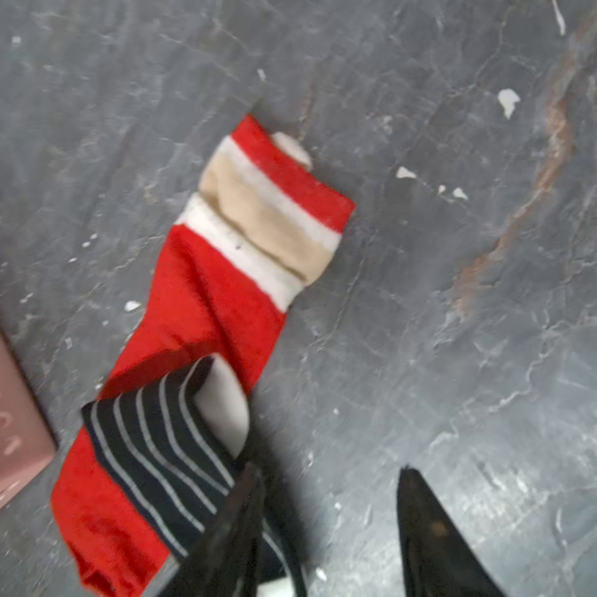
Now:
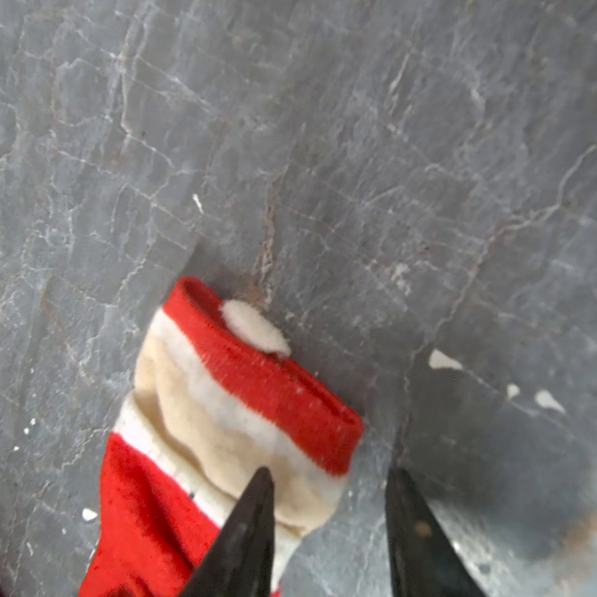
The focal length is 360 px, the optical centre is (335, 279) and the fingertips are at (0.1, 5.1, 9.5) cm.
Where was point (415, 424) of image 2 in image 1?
[384, 213]
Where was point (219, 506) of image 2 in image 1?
[255, 257]
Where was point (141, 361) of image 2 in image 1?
[205, 174]
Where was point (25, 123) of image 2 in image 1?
[135, 12]
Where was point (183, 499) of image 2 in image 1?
[222, 266]
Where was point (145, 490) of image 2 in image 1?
[192, 268]
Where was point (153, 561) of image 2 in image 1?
[193, 313]
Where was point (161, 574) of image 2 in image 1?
[198, 322]
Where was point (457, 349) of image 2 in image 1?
[414, 166]
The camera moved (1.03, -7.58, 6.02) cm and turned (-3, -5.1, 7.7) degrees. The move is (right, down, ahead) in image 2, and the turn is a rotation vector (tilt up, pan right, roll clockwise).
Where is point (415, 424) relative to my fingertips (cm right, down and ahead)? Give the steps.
Same point in image 1: (384, 213)
Lens distortion: small
Without the rotation = (384, 213) rotated by (3, 5.1, -7.7) degrees = (407, 184)
Shift in y = 184 - 424 = -240 px
Pixels from centre = 184 - 279 = -95 px
Depth = (focal length * move down - pixels from centre * move ahead) / shift = (360 * (-7.58) - (-95) * 6.02) / (-240) = (-2728.8 - (-571.9)) / (-240) = -2156.9 / (-240) = 9.0 cm
Right of the camera ≈ 2.0 cm
Down from the camera ≈ 3.4 cm
Offset = (right, down, depth) - fingertips = (2.0, 3.4, 9.0) - (0.1, 5.1, 9.5) = (1.9, -1.7, -0.5) cm
Between the fingers? maybe
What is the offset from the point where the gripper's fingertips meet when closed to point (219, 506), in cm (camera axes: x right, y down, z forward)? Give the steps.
Same point in image 1: (255, 257)
Lens distortion: small
Without the rotation = (255, 257) rotated by (3, 5.1, -7.7) degrees = (284, 247)
Shift in y = 247 - 506 = -259 px
Pixels from centre = 247 - 279 = -32 px
Depth = (focal length * move down - pixels from centre * move ahead) / shift = (360 * (-7.58) - (-32) * 6.02) / (-259) = (-2728.8 - (-192.64)) / (-259) = -2536.16 / (-259) = 9.8 cm
Right of the camera ≈ -3.1 cm
Down from the camera ≈ 5.8 cm
Offset = (right, down, depth) - fingertips = (-3.1, 5.8, 9.8) - (0.1, 5.1, 9.5) = (-3.2, 0.7, 0.3) cm
Between the fingers? maybe
